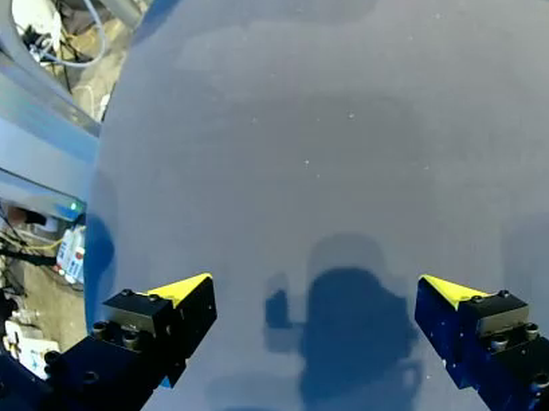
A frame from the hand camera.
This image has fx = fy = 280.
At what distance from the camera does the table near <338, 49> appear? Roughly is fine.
29cm.
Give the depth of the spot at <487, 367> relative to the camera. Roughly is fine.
5cm.
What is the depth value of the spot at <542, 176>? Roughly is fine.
20cm.
